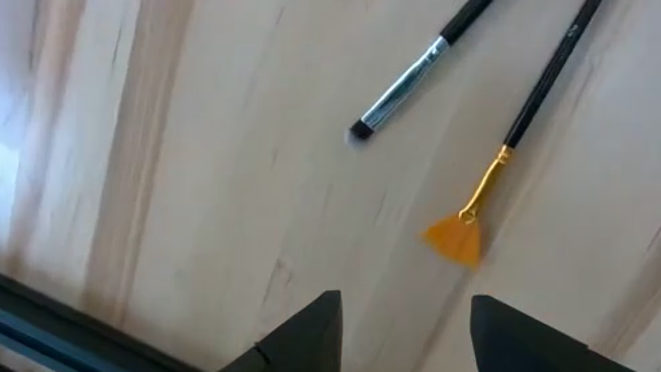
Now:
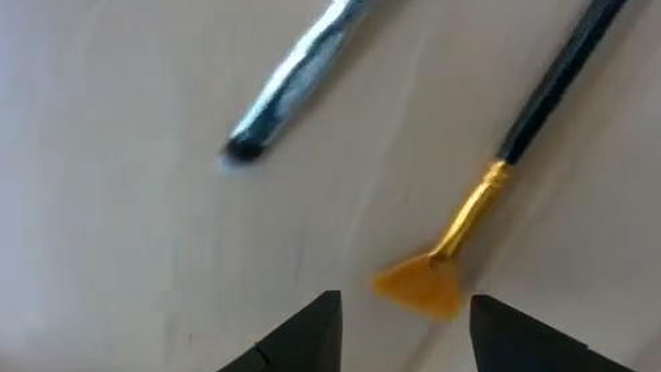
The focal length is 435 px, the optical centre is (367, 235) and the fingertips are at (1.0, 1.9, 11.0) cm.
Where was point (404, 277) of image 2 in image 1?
[443, 230]
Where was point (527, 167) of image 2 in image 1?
[522, 151]
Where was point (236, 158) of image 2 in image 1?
[355, 137]
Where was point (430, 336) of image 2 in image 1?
[462, 282]
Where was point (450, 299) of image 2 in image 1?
[476, 250]
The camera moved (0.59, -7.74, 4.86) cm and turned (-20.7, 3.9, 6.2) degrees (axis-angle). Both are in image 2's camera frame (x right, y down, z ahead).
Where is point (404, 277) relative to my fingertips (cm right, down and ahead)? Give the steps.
Match in image 1: (443, 230)
Lens distortion: small
Without the rotation = (443, 230) rotated by (20.7, -3.9, -6.2) degrees = (407, 59)
Disparity in y = 59 - 277 = -218 px
Pixels from centre = 59 - 235 = -176 px
Depth = (focal length * move down - pixels from centre * move ahead) / disparity = (435 * (-7.74) - (-176) * 4.86) / (-218) = (-3366.9 - (-855.36)) / (-218) = -2511.54 / (-218) = 11.5 cm
Right of the camera = (x - centre x) * depth / focal length = (404 - 367) * 11.5 / 435 = 1.0 cm
Down from the camera = (y - centre y) * depth / focal length = (277 - 235) * 11.5 / 435 = 1.1 cm
From the fingertips = (right, down, depth) - fingertips = (1.0, 1.1, 11.5) - (1.0, 1.9, 11.0) = (0.0, -0.8, 0.5) cm
Between the fingers? maybe
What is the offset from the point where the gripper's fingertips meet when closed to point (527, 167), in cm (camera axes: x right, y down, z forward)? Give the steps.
Match in image 1: (522, 151)
Lens distortion: small
Without the rotation = (522, 151) rotated by (20.7, -3.9, -6.2) degrees = (490, -47)
Disparity in y = -47 - 167 = -214 px
Pixels from centre = -47 - 235 = -282 px
Depth = (focal length * move down - pixels from centre * move ahead) / disparity = (435 * (-7.74) - (-282) * 4.86) / (-214) = (-3366.9 - (-1370.52)) / (-214) = -1996.38 / (-214) = 9.3 cm
Right of the camera = (x - centre x) * depth / focal length = (527 - 367) * 9.3 / 435 = 3.4 cm
Down from the camera = (y - centre y) * depth / focal length = (167 - 235) * 9.3 / 435 = -1.5 cm
From the fingertips = (right, down, depth) - fingertips = (3.4, -1.5, 9.3) - (1.0, 1.9, 11.0) = (2.4, -3.4, -1.7) cm
Between the fingers? no
